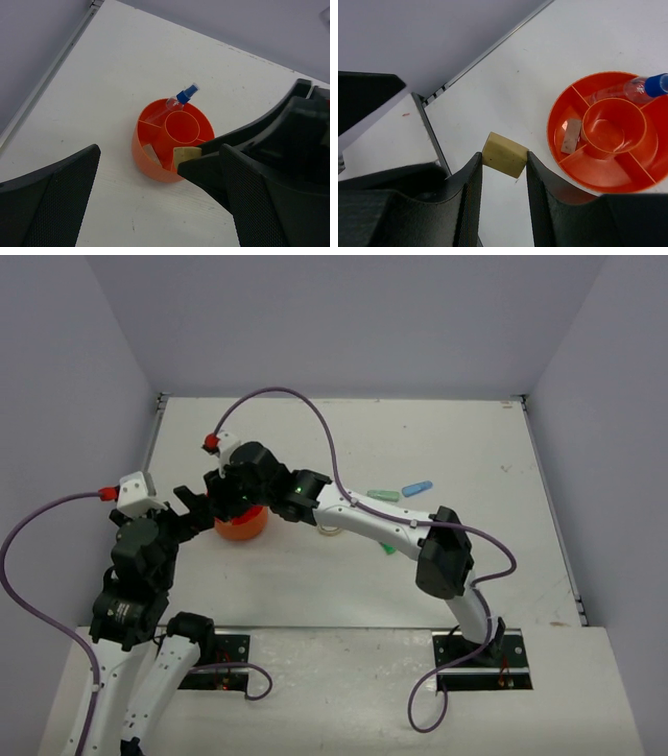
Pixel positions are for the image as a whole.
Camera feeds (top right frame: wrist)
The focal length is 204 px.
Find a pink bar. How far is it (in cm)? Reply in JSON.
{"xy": [571, 136], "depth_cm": 29.7}
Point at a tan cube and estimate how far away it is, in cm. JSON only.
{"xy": [504, 153], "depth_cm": 13.6}
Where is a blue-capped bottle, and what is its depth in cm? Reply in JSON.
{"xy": [643, 87], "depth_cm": 21.9}
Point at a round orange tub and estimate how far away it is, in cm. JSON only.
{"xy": [560, 110], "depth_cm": 29.0}
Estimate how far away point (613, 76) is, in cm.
25.1
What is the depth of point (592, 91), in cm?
27.9
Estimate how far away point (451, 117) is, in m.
0.443
